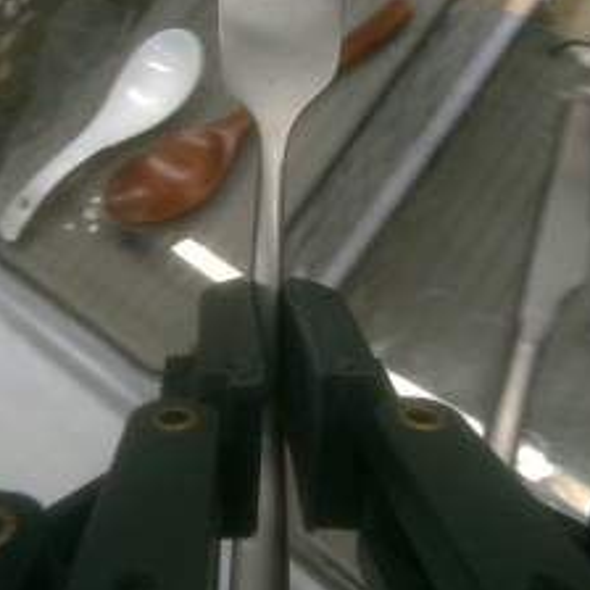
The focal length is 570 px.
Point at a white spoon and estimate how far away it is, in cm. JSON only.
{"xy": [156, 82], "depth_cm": 28.5}
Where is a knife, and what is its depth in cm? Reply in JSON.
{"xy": [562, 241], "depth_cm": 23.6}
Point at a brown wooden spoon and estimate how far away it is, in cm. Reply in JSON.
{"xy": [175, 172], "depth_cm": 26.0}
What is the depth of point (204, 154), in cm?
26.4
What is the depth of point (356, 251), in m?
0.25
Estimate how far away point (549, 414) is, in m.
0.21
